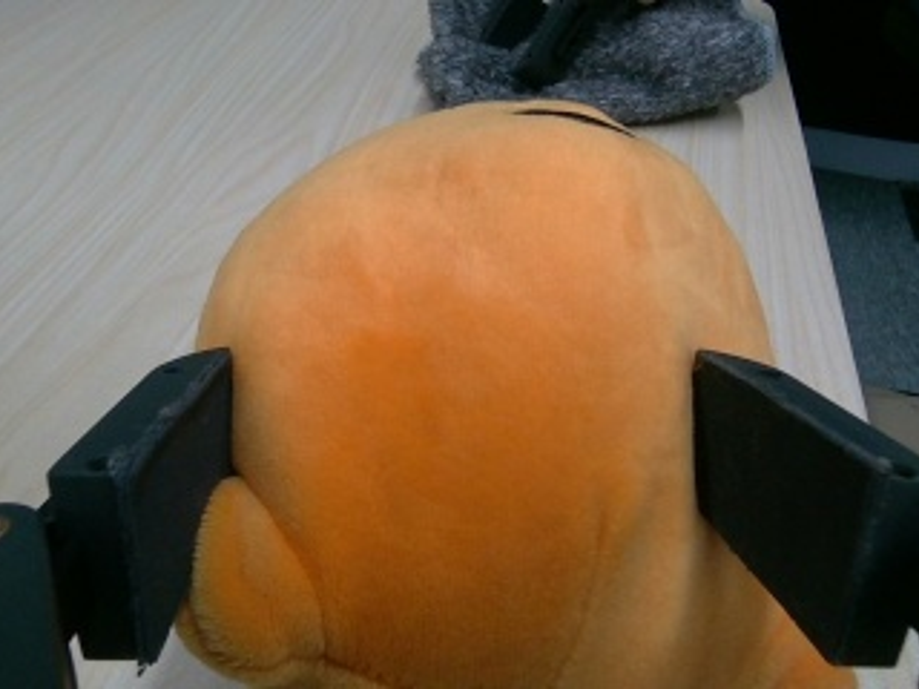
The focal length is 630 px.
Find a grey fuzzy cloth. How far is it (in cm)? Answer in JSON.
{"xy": [673, 58], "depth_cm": 29.1}
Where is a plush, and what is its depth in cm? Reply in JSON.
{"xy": [475, 294], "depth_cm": 8.5}
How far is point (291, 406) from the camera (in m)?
0.086
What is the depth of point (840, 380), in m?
0.198
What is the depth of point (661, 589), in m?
0.084
